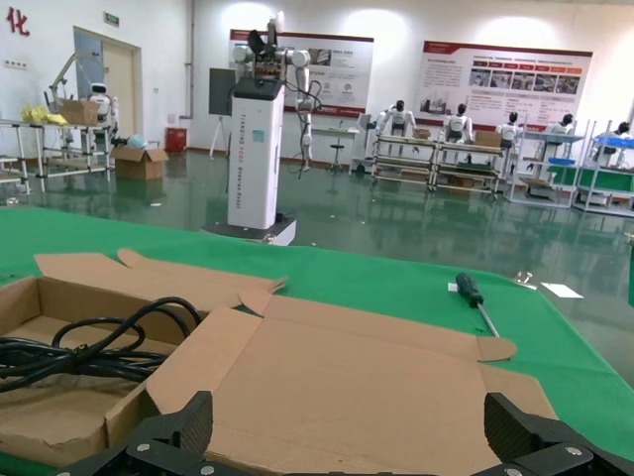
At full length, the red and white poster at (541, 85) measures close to 2.44 metres.
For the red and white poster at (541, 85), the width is 1.12 metres.
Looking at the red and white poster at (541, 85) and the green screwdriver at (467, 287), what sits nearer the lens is the green screwdriver.
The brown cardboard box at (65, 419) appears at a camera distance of 0.33 metres.
